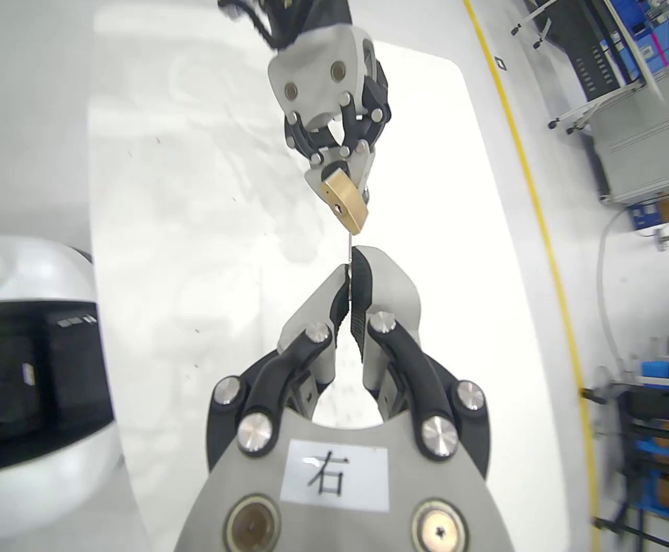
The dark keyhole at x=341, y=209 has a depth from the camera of 190 millimetres.
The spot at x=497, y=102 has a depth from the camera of 1970 millimetres.
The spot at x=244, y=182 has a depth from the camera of 295 millimetres.
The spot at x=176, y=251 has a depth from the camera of 257 millimetres.
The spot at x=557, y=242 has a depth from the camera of 1919 millimetres.
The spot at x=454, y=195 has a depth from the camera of 422 millimetres.
